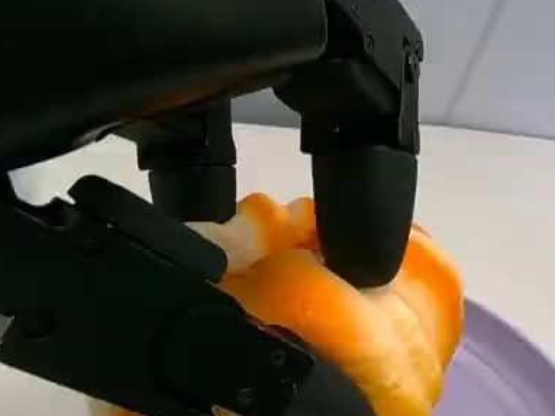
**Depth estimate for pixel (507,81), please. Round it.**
About 50 cm

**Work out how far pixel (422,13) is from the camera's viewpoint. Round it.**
About 45 cm

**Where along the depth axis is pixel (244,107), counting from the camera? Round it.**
About 47 cm

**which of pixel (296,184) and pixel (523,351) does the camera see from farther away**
Pixel (296,184)

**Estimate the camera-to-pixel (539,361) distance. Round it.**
About 29 cm

